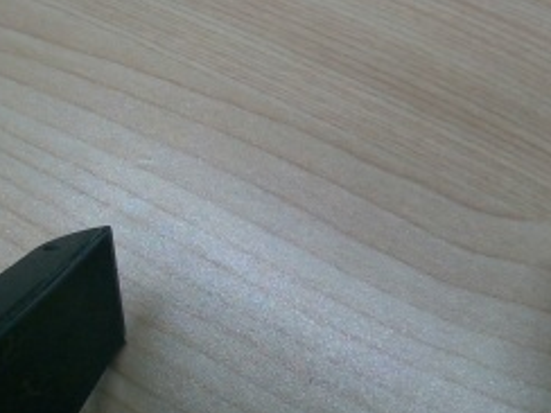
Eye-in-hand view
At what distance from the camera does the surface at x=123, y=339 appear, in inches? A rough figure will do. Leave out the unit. 4
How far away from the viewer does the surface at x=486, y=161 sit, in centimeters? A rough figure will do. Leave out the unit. 11
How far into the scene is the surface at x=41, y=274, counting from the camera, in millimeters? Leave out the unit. 65
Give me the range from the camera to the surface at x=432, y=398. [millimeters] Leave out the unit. 88
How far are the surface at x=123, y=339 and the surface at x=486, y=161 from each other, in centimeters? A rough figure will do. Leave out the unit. 9
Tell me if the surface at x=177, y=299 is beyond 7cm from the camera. Yep.
